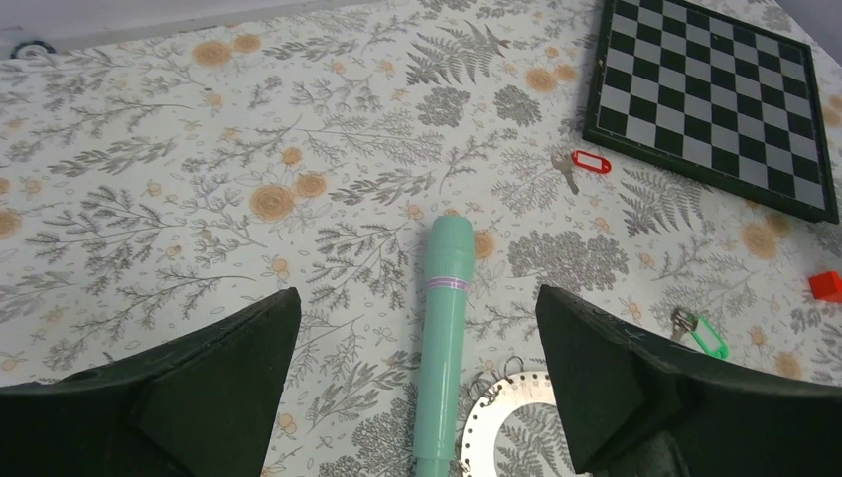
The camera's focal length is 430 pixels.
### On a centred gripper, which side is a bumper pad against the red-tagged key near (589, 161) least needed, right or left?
Left

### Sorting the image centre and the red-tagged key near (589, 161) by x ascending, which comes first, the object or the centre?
The centre

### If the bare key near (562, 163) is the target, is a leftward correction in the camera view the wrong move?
Yes

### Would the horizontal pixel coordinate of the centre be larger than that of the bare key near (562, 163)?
No

